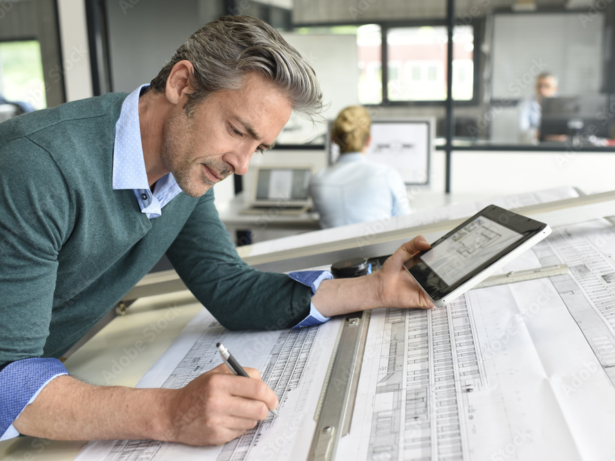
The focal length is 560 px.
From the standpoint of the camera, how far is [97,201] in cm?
90

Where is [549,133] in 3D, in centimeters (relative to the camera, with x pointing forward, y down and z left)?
(404, -71, -177)

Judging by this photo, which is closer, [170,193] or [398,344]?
[398,344]

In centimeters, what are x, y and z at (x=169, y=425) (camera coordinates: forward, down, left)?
(70, 24, 17)

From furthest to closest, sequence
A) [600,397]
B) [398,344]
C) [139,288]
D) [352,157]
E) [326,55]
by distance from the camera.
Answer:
[326,55], [352,157], [139,288], [398,344], [600,397]

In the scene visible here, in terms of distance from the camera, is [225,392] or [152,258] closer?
[225,392]

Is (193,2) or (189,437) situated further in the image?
(193,2)

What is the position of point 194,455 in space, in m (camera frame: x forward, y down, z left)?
(0.68, 0.27, 0.14)

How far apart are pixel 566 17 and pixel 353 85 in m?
2.56

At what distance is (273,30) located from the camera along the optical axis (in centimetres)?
99

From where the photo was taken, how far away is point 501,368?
2.29 feet

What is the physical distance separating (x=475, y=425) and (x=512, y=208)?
75cm

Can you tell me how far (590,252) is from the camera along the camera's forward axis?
3.41 ft

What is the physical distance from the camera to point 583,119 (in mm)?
4027

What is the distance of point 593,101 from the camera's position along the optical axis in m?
4.03

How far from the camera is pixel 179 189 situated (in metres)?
1.08

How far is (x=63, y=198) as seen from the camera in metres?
0.82

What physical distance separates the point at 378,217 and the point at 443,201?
79 cm

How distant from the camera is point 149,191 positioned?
0.98m

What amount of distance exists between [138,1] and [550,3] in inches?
163

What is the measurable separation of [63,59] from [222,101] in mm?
3048

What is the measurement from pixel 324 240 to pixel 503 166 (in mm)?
2762

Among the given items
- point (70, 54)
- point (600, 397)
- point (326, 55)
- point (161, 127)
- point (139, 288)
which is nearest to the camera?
point (600, 397)
